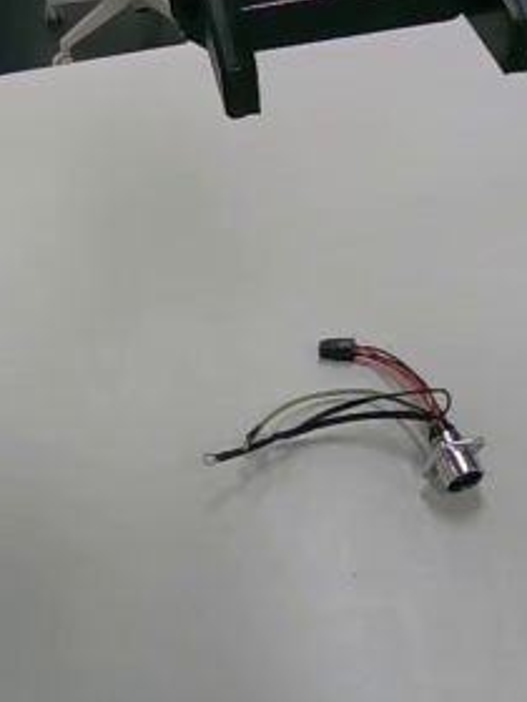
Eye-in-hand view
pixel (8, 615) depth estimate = 592 mm
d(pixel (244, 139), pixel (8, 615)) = 546 mm
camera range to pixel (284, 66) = 1088 mm
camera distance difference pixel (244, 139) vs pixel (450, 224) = 156 mm
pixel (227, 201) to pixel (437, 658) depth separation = 356 mm
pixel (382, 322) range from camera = 741 mm
